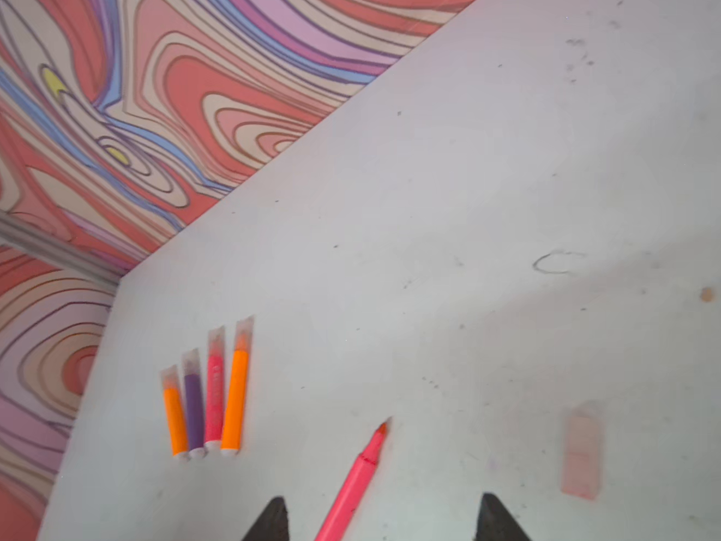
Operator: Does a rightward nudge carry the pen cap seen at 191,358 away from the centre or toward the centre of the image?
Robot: toward the centre
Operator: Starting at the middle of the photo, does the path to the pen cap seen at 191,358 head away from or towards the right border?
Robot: away from
